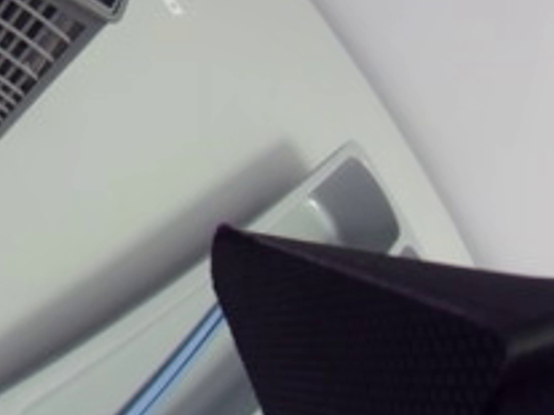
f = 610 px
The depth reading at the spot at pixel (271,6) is 62.3 cm.
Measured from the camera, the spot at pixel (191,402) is 33.4 cm away.
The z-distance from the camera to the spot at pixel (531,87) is 65.2 cm.
